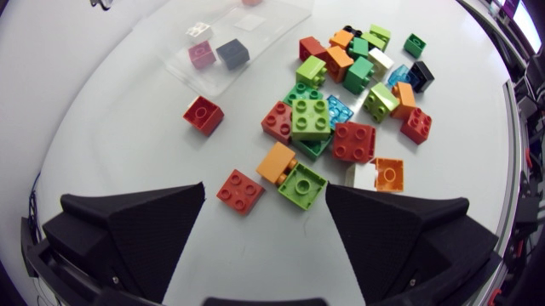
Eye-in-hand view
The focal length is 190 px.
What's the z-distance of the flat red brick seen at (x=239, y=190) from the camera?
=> 16.6 centimeters
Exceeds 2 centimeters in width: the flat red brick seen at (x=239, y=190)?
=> Yes
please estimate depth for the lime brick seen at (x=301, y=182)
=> 16.3 centimeters
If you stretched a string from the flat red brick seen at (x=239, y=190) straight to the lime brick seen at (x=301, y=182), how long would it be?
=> 5.5 centimeters
